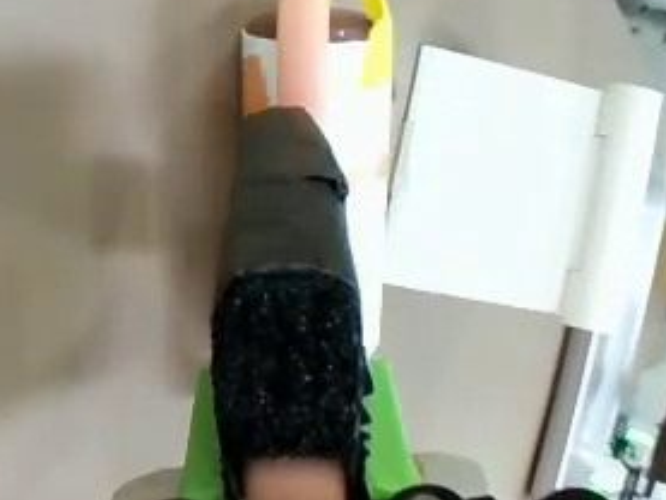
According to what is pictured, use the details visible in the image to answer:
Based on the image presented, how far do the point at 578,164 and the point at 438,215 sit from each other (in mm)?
68

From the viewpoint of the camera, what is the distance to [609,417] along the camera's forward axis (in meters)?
1.011

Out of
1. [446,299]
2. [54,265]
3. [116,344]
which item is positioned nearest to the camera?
[54,265]

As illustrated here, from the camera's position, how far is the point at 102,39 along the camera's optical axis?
20.1cm

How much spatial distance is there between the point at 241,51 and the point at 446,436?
0.320 meters

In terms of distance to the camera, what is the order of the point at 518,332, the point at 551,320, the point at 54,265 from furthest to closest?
the point at 551,320
the point at 518,332
the point at 54,265

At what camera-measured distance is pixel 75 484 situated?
0.747ft

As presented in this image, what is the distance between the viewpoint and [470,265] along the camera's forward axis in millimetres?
372

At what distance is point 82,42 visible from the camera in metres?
0.196

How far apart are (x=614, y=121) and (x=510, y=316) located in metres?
0.229

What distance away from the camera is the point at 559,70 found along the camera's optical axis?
22.18 inches

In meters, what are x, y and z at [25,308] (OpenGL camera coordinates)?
(-0.073, -0.015, -0.198)

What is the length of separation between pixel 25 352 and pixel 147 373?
5.1 centimetres

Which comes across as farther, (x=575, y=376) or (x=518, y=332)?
(x=575, y=376)

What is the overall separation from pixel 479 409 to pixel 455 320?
4.41 inches

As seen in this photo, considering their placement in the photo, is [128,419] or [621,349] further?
[621,349]

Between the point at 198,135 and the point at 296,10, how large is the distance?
5.1cm

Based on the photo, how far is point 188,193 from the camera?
0.805ft

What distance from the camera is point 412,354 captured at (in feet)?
1.395

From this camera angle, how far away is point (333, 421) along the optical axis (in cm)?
11.3

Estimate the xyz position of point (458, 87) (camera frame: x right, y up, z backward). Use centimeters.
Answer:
(5.4, 6.9, -36.5)

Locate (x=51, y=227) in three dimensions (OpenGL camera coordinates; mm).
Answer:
(-67, 5, -200)

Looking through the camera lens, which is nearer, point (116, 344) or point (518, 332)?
point (116, 344)
